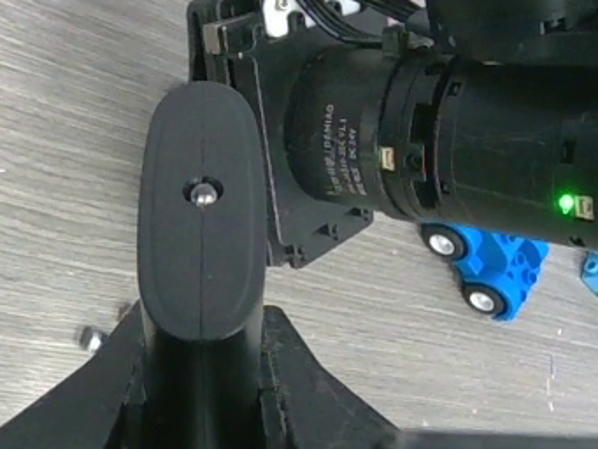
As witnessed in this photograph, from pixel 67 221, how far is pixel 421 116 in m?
0.177

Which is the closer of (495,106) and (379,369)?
(495,106)

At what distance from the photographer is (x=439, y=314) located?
0.472m

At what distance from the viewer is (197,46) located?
267 mm

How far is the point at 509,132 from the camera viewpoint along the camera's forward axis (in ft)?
0.673

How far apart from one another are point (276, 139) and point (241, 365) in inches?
6.90

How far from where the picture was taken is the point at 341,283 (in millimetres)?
426

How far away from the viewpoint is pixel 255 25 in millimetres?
242

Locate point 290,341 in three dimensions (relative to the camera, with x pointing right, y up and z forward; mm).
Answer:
(-2, -18, 120)

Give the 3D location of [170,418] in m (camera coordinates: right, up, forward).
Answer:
(-0.015, -0.023, 0.088)

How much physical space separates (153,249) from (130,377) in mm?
27

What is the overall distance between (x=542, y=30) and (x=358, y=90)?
67 millimetres

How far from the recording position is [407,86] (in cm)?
22.7

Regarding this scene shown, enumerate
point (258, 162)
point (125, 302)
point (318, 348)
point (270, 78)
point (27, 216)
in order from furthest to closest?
point (318, 348) → point (125, 302) → point (27, 216) → point (270, 78) → point (258, 162)

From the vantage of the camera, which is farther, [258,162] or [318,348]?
[318,348]

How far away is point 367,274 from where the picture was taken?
0.438 metres

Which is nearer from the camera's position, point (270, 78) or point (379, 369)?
point (270, 78)

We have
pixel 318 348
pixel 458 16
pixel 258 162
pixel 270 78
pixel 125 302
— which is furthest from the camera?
pixel 318 348

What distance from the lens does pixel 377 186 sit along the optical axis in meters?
0.240

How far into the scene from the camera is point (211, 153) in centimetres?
8.7

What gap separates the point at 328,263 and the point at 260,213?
0.337 metres

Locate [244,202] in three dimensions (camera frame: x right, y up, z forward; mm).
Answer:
(-6, 2, 85)

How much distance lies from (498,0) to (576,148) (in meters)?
0.041
